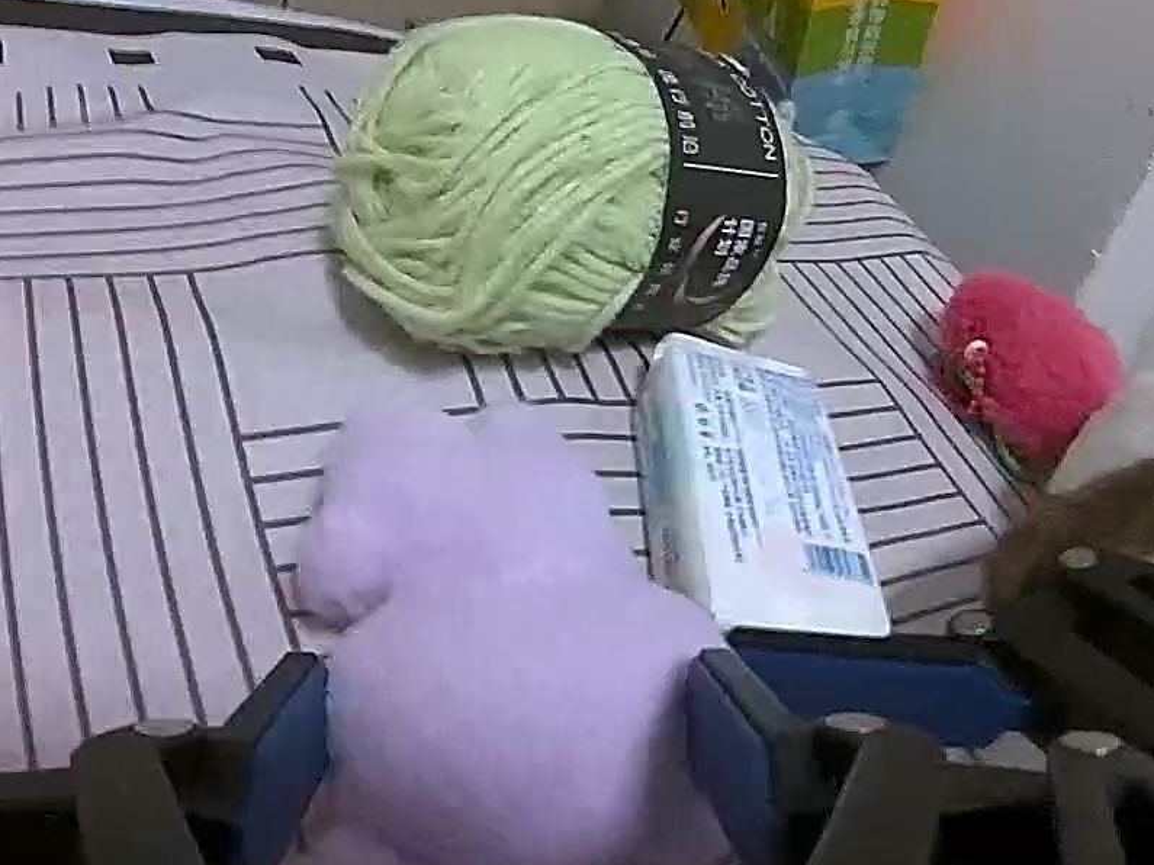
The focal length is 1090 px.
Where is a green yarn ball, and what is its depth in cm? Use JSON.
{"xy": [505, 156], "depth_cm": 21.1}
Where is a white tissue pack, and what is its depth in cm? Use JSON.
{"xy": [756, 534], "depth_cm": 21.0}
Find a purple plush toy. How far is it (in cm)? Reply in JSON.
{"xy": [505, 672], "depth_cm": 14.7}
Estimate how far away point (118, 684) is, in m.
0.176
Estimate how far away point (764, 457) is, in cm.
22.6
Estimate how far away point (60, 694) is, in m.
0.171
